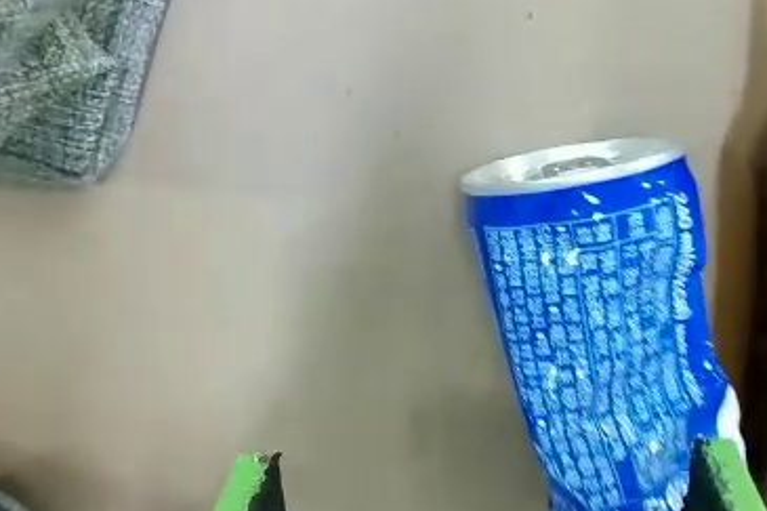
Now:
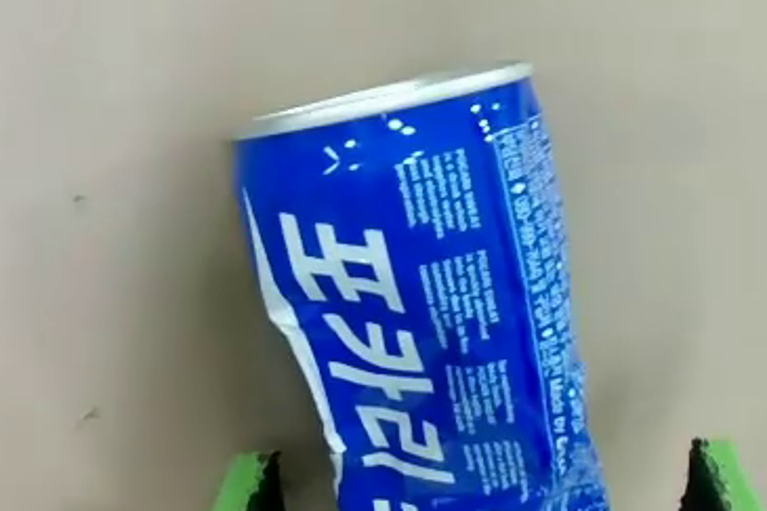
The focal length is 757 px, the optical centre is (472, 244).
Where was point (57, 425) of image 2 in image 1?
[431, 359]
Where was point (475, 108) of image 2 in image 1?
moved
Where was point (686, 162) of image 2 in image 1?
out of view
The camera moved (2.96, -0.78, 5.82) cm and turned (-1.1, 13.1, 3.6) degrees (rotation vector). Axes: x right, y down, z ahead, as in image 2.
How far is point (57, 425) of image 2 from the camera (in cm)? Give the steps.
Match in image 1: (431, 359)
Lens distortion: too large to triangulate
Estimated depth ≈ 13.4 cm
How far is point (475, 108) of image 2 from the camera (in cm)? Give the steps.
Match in image 1: it moved, so can't triangulate
Estimated depth ≈ 10.2 cm
